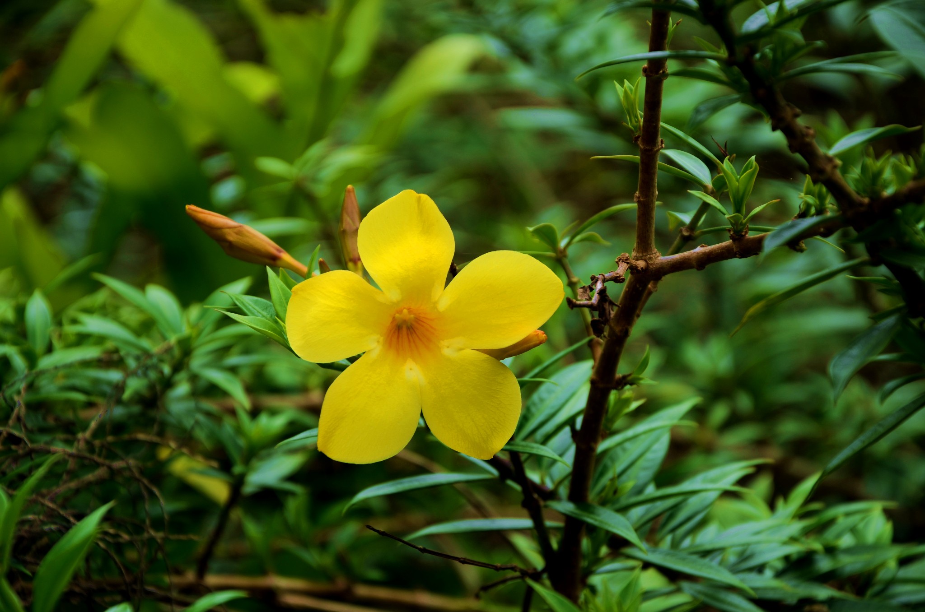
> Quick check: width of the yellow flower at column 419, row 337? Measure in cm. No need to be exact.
Approximately 7 cm
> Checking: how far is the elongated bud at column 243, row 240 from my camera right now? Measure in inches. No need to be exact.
Approximately 10 in
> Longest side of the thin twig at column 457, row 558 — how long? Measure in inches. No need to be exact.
Approximately 2 in
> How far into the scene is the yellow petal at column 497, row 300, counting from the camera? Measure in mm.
Approximately 206 mm
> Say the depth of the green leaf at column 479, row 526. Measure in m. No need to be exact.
Approximately 0.25 m
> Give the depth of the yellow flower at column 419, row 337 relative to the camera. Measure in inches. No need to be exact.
Approximately 9 in
